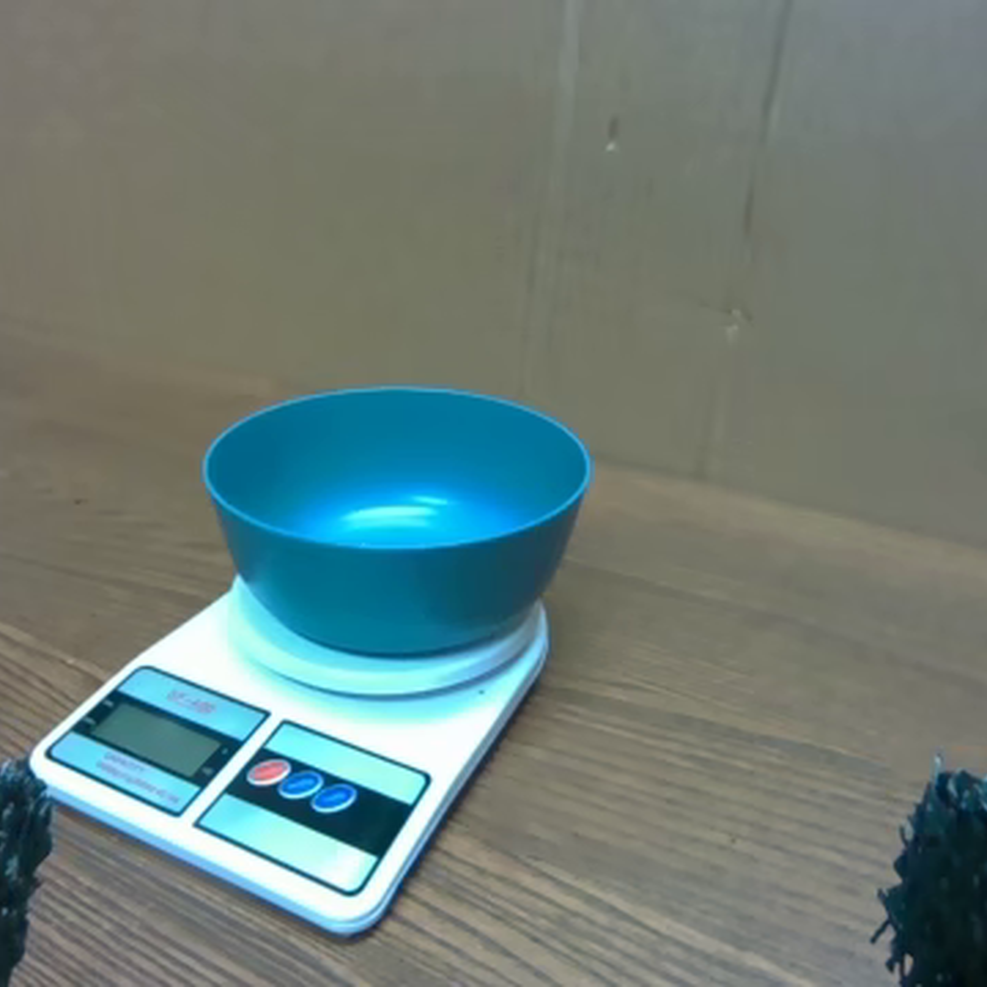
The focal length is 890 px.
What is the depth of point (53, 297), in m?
0.888
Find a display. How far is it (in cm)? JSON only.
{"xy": [146, 736], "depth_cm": 34.4}
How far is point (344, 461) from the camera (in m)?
0.460
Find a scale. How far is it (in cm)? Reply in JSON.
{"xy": [275, 752], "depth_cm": 33.8}
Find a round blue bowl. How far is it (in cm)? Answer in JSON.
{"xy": [396, 492], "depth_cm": 46.9}
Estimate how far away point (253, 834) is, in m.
0.307
